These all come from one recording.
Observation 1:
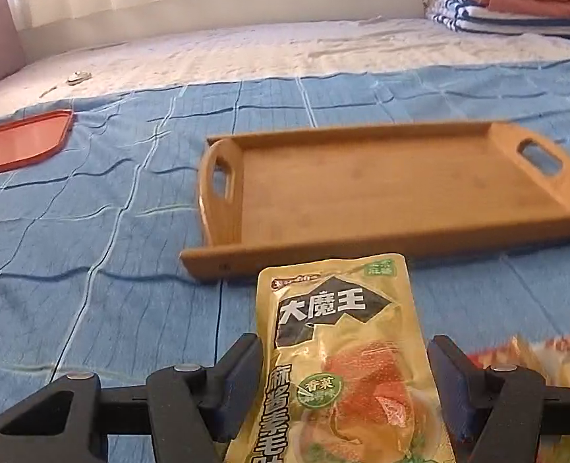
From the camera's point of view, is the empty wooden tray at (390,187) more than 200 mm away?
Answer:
Yes
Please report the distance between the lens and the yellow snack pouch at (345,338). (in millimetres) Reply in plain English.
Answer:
Roughly 147 mm.
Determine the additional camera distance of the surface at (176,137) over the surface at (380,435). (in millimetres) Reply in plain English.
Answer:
It's 504 mm farther away.
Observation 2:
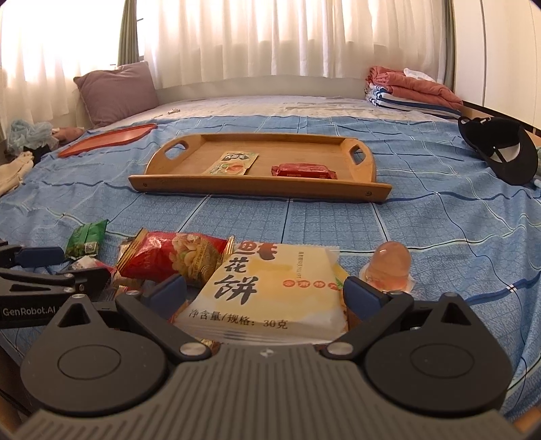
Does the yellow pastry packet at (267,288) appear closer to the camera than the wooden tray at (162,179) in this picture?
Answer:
Yes
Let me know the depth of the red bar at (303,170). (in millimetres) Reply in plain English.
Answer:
About 342 mm.
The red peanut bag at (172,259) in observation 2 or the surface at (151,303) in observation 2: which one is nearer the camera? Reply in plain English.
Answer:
The surface at (151,303) in observation 2 is nearer the lens.
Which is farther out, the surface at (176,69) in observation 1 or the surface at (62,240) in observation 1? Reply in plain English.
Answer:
The surface at (176,69) in observation 1, it's more distant.
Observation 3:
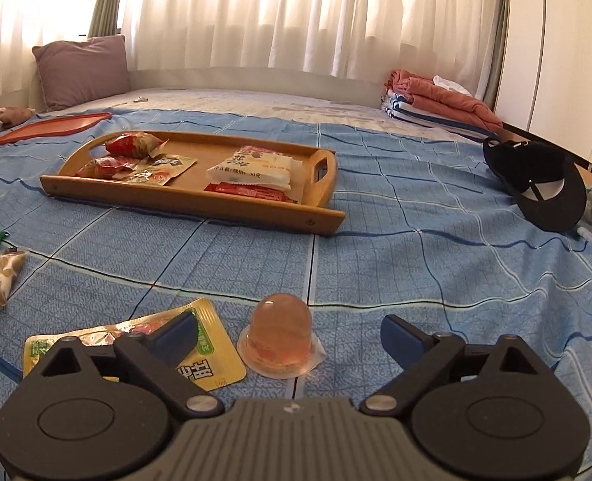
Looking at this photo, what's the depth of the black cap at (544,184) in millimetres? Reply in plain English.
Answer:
I'd estimate 516 mm.
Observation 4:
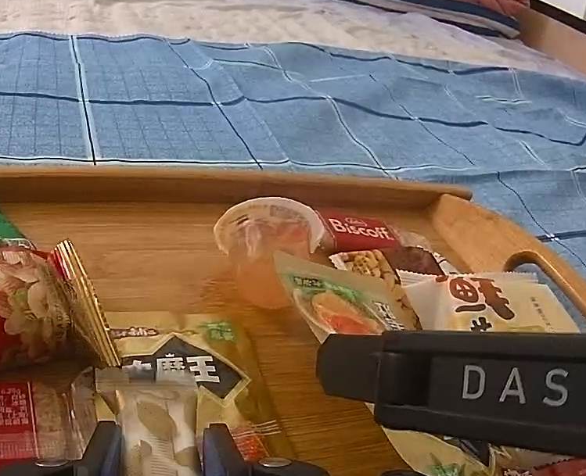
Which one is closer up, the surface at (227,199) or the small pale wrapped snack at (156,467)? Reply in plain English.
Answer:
The small pale wrapped snack at (156,467), it seems.
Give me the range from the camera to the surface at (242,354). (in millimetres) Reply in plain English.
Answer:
Approximately 219 mm.
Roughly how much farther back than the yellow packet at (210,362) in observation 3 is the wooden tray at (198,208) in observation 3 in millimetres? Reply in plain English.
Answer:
Depth difference is 137 mm.
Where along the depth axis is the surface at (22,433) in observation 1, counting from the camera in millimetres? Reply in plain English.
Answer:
It's about 78 mm away.
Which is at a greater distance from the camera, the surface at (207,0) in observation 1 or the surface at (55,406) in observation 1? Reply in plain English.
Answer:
It would be the surface at (207,0) in observation 1.
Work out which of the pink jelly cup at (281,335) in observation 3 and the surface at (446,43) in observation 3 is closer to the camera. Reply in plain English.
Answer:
The pink jelly cup at (281,335) in observation 3.
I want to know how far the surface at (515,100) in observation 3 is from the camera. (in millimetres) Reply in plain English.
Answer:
It's roughly 1045 mm from the lens.
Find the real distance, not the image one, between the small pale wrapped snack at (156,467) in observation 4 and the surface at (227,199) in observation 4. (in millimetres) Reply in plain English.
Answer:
Roughly 201 mm.
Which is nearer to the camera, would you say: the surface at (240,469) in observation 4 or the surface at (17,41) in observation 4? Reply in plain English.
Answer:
The surface at (240,469) in observation 4, by the look of it.
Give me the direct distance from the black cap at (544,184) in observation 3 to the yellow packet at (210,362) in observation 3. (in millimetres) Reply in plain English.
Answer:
Around 731 mm.
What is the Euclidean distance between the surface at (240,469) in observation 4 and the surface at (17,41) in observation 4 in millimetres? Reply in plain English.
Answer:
roughly 560 mm
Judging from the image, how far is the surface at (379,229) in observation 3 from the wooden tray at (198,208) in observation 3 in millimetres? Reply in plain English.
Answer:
Around 184 mm.
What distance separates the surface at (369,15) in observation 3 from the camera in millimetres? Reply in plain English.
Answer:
About 1281 mm from the camera.
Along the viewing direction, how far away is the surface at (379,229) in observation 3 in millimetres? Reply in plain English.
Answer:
I'd say 311 mm.
